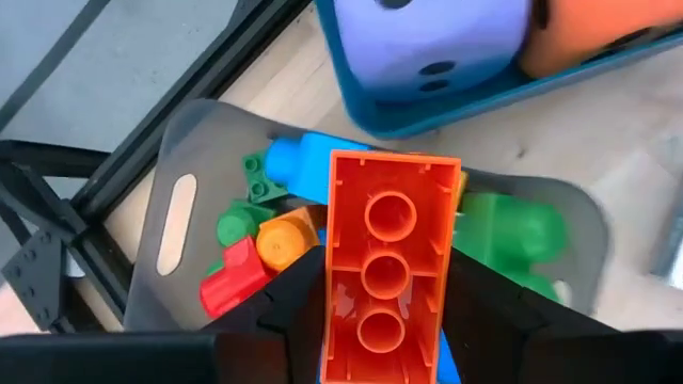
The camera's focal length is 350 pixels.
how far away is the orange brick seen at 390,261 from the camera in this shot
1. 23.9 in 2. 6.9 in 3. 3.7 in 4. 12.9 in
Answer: 3. 3.7 in
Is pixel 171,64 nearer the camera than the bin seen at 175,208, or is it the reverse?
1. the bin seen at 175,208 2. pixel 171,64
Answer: 1. the bin seen at 175,208
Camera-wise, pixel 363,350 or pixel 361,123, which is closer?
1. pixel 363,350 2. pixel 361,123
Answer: 1. pixel 363,350
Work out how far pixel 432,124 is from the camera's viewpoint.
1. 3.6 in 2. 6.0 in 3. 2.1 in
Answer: 2. 6.0 in
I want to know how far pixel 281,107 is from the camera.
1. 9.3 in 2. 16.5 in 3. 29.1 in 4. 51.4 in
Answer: 1. 9.3 in
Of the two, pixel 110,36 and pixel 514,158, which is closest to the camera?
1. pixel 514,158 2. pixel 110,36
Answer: 1. pixel 514,158
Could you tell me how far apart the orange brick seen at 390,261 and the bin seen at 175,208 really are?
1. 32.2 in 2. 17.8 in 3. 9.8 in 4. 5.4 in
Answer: 4. 5.4 in
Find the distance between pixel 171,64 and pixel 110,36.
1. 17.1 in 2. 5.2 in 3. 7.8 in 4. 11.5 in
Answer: 4. 11.5 in
